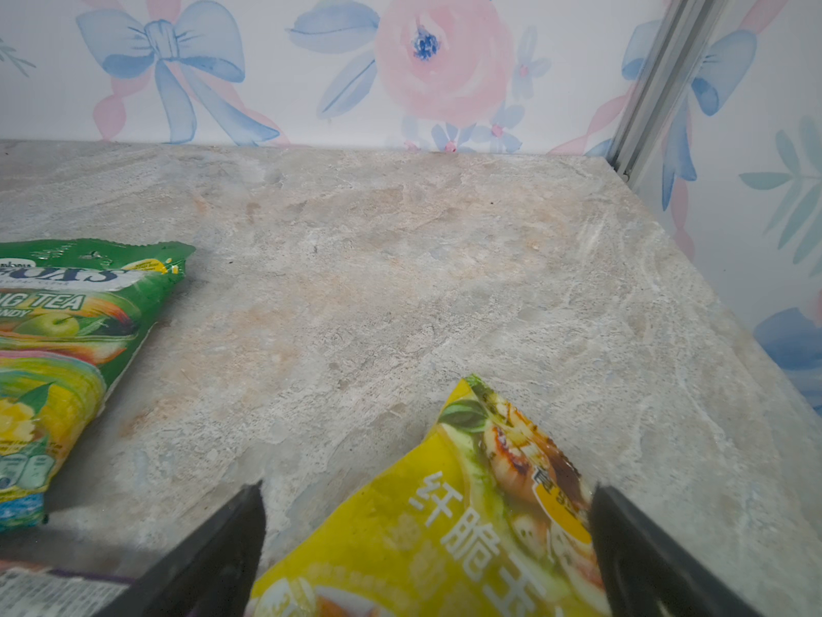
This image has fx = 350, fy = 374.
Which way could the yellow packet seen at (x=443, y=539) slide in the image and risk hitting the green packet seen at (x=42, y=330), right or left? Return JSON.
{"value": "left"}
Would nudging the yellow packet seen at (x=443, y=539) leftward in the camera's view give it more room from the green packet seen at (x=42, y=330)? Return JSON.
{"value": "no"}
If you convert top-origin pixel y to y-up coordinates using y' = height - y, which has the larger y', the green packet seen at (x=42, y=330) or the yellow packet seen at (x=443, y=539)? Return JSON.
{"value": "the green packet"}
